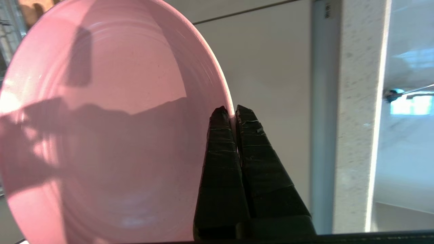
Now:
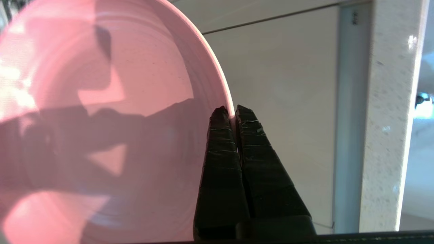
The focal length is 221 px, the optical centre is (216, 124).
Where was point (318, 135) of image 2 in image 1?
[295, 127]
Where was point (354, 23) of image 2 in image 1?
[326, 16]
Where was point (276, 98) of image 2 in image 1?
[253, 92]
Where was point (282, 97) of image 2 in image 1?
[260, 90]
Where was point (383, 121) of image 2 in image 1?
[354, 111]
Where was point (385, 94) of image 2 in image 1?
[355, 84]
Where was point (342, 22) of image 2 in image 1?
[315, 14]
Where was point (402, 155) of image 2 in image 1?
[372, 144]
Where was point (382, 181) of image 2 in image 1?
[354, 171]
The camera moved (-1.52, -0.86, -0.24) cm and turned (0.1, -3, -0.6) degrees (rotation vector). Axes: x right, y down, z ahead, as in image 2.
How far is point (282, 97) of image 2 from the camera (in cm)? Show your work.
Match in image 1: (260, 90)
Lens distortion: small
Without the rotation = (260, 90) rotated by (-0.1, 3, 0.6) degrees = (273, 91)
Disparity in x = 273 - 282 = -9 px, too small to triangulate
Estimated depth ≈ 30.6 cm
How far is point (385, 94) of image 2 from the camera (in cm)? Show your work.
Match in image 1: (355, 84)
Lens distortion: small
Without the rotation = (355, 84) rotated by (-0.1, 3, 0.6) degrees = (372, 85)
Disparity in x = 372 - 385 = -13 px
Pixels from centre = 372 - 216 = 156 px
Depth = (focal length * move right - pixels from centre * move ahead) / disparity = (221 * (-1.52) - 156 * (-0.24)) / (-13) = (-335.92 - (-37.44)) / (-13) = -298.48 / (-13) = 23.0 cm
